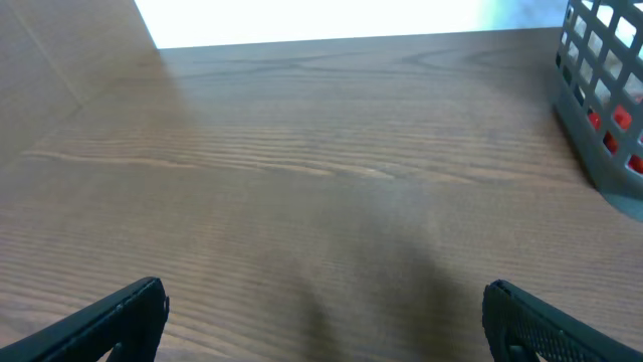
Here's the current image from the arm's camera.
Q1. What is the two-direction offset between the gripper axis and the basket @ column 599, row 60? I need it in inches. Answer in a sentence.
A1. The alignment correction needed for the basket @ column 599, row 60 in gripper coordinates is 8.5 in right and 1.8 in up.

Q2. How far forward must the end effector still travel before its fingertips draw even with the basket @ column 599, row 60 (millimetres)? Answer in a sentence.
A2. The approach depth from the fingertips to the basket @ column 599, row 60 is about 197 mm.

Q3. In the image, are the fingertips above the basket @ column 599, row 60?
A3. No.

